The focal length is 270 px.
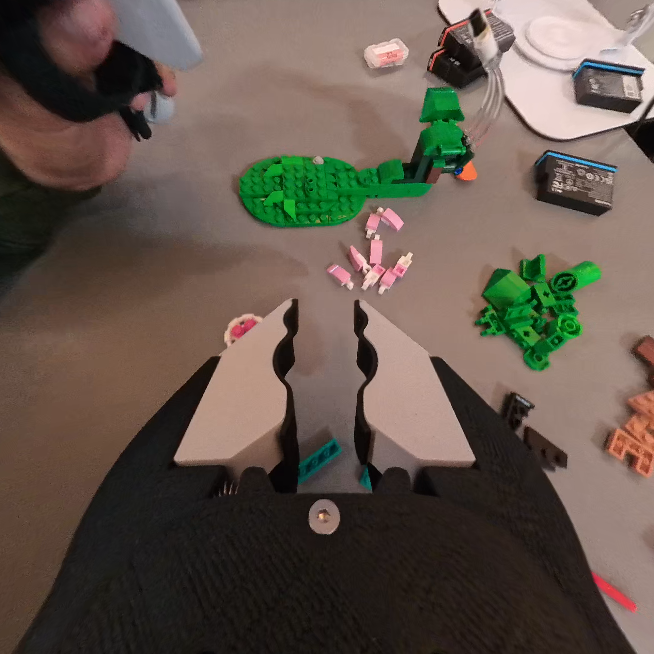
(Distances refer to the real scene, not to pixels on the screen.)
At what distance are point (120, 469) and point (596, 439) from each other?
238 millimetres

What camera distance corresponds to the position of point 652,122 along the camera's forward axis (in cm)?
27.5

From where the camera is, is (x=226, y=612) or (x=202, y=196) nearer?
(x=226, y=612)

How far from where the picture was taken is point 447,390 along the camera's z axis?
0.081m

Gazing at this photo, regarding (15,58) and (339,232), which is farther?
(339,232)

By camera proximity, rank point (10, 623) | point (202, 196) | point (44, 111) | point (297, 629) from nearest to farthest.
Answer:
point (297, 629) → point (44, 111) → point (10, 623) → point (202, 196)

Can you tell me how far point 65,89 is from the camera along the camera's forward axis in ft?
0.307

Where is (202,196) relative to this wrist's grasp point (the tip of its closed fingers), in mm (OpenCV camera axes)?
(-95, -86, 56)

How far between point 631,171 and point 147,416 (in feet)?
1.365

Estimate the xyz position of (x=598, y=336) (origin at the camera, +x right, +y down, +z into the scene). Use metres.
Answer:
(0.185, 0.006, 0.187)

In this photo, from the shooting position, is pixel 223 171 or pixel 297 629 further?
pixel 223 171

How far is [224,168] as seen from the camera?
21.9 cm

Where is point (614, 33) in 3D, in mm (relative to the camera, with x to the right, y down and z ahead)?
(292, -298, 279)

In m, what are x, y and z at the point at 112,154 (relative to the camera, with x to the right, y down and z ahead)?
(-0.119, -0.096, 0.153)

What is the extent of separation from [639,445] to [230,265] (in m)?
0.277

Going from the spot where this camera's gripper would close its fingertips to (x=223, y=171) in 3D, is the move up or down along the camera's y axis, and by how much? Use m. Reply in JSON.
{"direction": "up", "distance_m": 0.110}

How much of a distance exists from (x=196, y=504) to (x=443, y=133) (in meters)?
0.228

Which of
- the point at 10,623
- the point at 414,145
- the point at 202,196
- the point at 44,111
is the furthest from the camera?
the point at 414,145

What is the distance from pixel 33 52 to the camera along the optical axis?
0.275 feet

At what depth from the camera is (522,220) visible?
214 mm

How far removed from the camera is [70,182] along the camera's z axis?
0.483 ft

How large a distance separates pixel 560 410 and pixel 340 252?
17.5 cm

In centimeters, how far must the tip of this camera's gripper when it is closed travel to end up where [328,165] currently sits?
13.2

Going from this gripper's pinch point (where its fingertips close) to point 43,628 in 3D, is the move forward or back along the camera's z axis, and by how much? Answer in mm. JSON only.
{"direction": "back", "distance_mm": 112}

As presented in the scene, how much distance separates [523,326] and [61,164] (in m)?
0.274

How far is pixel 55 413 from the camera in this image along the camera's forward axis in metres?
0.159

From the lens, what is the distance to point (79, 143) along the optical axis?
13.0 cm
